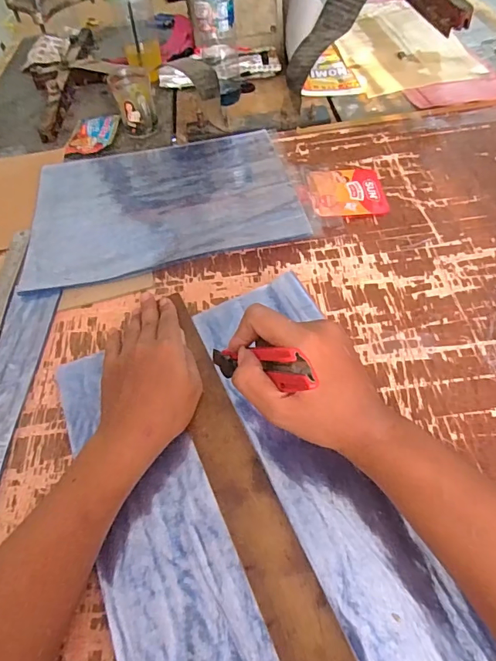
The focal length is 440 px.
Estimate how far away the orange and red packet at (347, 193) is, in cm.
59.3
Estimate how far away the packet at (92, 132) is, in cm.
77.2
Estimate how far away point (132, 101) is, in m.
0.703
